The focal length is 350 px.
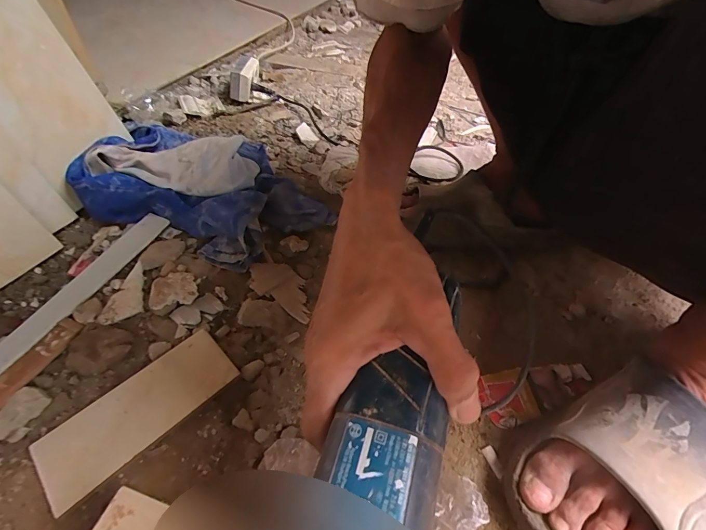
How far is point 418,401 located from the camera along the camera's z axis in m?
0.179

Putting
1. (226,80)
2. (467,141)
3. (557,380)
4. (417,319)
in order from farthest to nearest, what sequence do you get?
(226,80), (467,141), (557,380), (417,319)

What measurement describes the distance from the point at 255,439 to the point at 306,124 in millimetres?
641

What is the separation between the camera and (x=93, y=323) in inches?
15.39

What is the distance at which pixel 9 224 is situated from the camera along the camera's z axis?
1.474ft

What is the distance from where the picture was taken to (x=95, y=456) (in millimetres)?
311

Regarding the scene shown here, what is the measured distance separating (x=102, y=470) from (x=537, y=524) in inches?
14.37

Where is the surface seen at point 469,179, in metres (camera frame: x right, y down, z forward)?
(0.165, -0.121, 0.490)

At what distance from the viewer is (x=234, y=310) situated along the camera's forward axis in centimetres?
43.7

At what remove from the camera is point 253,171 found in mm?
540

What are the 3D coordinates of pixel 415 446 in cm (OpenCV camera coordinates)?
(3.0, 8.8, 16.7)

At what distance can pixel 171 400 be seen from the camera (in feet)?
1.108

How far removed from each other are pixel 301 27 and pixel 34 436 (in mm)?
1358

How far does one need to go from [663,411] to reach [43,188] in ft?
2.578

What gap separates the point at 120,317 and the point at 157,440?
160mm

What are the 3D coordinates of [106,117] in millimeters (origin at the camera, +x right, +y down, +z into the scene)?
(-403, -241, 562)

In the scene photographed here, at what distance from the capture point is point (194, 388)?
1.132ft

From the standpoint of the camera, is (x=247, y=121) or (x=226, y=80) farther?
(x=226, y=80)

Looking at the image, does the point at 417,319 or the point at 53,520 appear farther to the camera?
the point at 53,520

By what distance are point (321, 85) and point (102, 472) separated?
912mm

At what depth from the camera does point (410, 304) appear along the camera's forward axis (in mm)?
183

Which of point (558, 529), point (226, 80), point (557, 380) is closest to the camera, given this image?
point (558, 529)

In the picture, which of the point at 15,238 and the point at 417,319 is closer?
the point at 417,319
